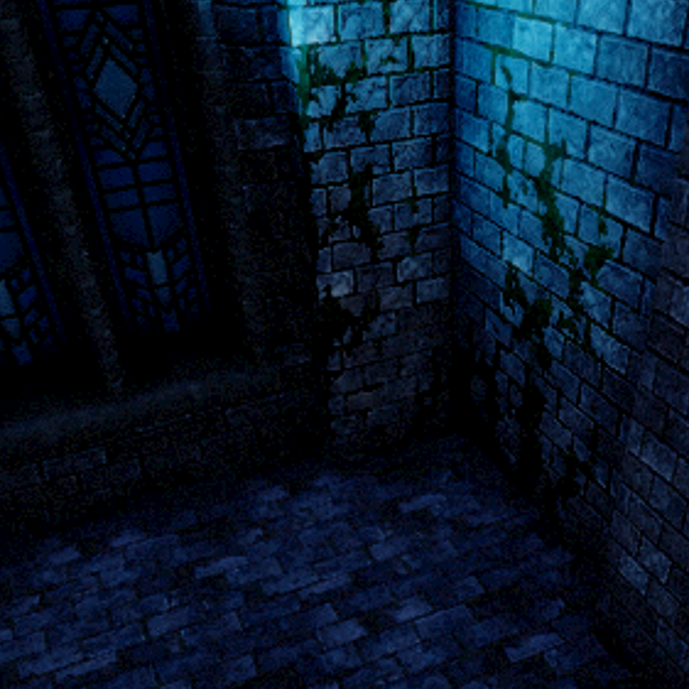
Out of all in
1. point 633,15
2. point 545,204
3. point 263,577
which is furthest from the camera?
point 263,577

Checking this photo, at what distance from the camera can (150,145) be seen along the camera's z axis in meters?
5.30

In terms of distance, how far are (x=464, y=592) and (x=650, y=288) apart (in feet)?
7.04

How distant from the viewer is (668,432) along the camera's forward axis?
3456 mm

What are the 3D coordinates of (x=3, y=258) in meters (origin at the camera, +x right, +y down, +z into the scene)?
(-2.10, -0.47, 5.23)

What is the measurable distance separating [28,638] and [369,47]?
4.04 m

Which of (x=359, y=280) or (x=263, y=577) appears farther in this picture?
(x=359, y=280)

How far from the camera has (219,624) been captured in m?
4.65

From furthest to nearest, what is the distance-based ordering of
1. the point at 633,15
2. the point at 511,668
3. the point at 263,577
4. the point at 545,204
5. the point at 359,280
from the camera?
the point at 359,280 → the point at 263,577 → the point at 545,204 → the point at 511,668 → the point at 633,15

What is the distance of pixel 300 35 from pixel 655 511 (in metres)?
3.18

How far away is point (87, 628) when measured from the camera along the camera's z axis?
4.71m

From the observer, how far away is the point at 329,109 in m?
4.94

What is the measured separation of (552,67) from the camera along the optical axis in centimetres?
434

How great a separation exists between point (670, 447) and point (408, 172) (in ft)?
8.51

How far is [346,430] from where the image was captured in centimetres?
594

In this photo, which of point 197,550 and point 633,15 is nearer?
point 633,15

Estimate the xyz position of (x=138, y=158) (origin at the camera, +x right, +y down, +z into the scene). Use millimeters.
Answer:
(-1259, -1087, 5301)

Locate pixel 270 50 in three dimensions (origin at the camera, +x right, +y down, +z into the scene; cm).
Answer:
(-40, -162, 499)

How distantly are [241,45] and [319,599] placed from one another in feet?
10.8

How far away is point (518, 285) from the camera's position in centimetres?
506

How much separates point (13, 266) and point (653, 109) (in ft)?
12.6

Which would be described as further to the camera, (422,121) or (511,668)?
(422,121)

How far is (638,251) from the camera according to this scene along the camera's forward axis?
392 cm
